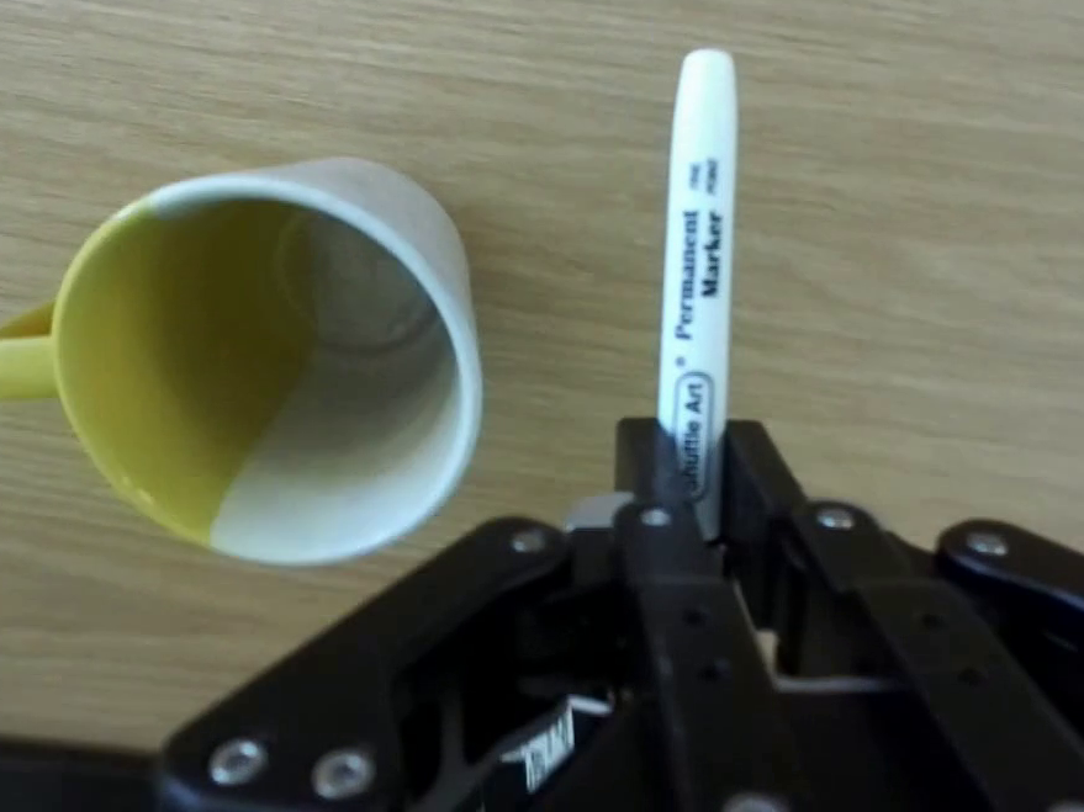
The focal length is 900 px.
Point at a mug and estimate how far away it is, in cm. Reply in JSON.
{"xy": [227, 349], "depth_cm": 27.8}
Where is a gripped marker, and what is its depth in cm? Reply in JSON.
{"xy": [697, 232], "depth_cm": 15.7}
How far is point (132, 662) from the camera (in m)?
0.387
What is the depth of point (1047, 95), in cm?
26.5
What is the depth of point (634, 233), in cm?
29.2
